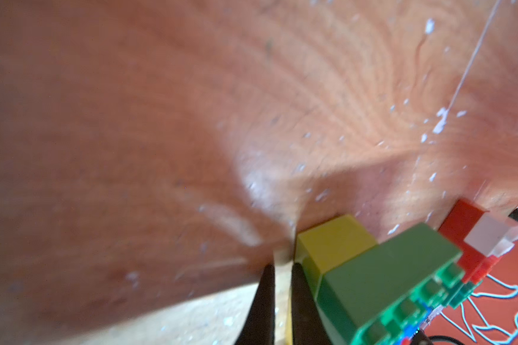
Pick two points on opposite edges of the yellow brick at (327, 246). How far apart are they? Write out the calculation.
Real size ≈ 3.4 cm
Edges: (302, 267), (358, 222)
Apparent size = √((358 - 302)² + (267 - 222)²) = 72 px
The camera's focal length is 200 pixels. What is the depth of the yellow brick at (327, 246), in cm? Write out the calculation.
Distance from the camera = focal length × real size / apparent size = 200 × 3.4 / 72 = 9.4 cm
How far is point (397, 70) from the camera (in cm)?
7.9
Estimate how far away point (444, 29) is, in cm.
8.1
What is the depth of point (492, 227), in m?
0.174
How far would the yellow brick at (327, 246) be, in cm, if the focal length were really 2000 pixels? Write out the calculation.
Distance from the camera = focal length × real size / apparent size = 2000 × 3.4 / 72 = 94.4 cm
